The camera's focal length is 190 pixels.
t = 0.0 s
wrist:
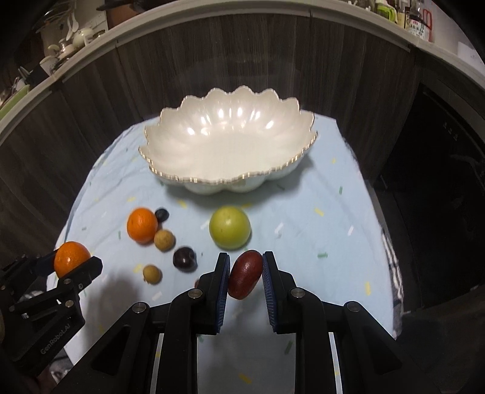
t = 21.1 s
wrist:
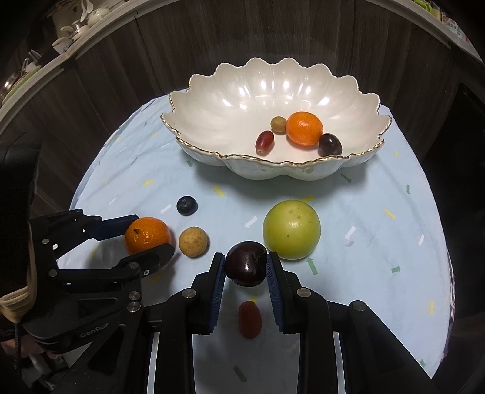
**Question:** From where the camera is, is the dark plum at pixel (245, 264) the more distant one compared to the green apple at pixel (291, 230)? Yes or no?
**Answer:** No

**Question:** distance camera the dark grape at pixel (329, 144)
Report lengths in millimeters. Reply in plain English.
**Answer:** 185 millimeters.

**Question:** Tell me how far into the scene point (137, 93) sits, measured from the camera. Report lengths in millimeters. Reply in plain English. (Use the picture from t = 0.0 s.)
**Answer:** The camera is 483 millimeters from point (137, 93).

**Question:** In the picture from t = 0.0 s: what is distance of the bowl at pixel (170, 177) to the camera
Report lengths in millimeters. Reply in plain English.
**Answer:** The depth is 215 millimeters.

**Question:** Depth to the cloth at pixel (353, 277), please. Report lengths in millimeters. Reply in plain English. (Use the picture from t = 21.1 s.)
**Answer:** Maybe 136 millimeters.

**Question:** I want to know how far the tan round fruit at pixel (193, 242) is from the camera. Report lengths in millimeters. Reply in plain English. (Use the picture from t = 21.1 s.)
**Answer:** Around 153 millimeters.

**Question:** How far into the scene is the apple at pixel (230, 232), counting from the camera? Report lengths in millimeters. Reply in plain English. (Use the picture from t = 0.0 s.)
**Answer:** That's 195 millimeters.

